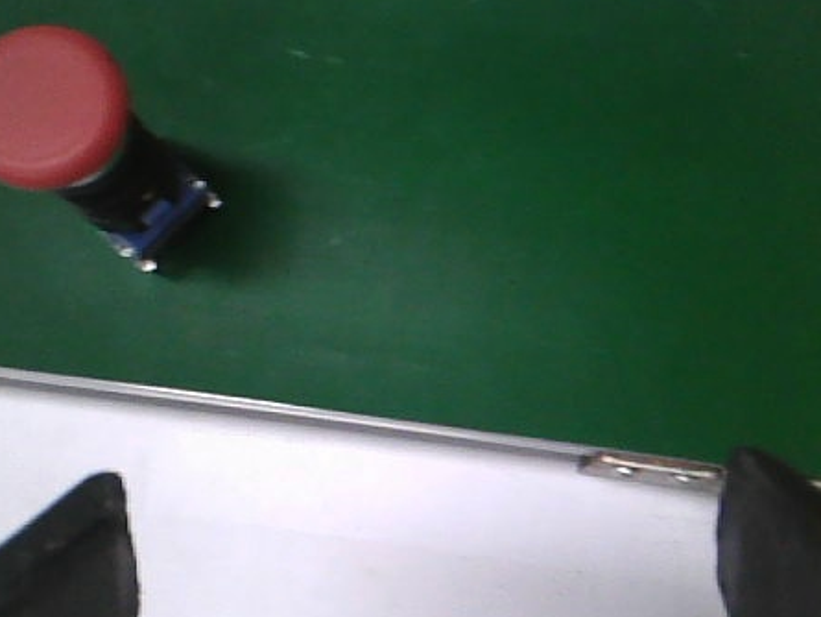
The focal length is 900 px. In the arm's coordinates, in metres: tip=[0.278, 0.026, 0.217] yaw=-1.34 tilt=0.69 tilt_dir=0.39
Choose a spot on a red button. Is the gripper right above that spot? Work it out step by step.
Red button: pixel (43, 102)
Going straight down, the gripper lands at: (509, 560)
Gap right in the picture ~ -0.088 m
Gap up in the picture ~ 0.095 m
Picture right, in the arm's axes = (cos(yaw), sin(yaw)) = (cos(-1.34), sin(-1.34)) = (0.229, -0.973)
Picture up, in the arm's axes = (-sin(yaw), cos(yaw)) = (0.973, 0.229)
Move = gap right * picture right + gap up * picture up = -0.088 * (0.229, -0.973) + 0.095 * (0.973, 0.229) = (0.072, 0.107) m
New position = tip + move = (0.278, 0.026) + (0.072, 0.107) = (0.350, 0.133) m
Length of the move = sqrt(0.072**2 + 0.107**2) = 0.129 m
Lined up (within 0.02 m)? 0.129 >= 0.02, so no
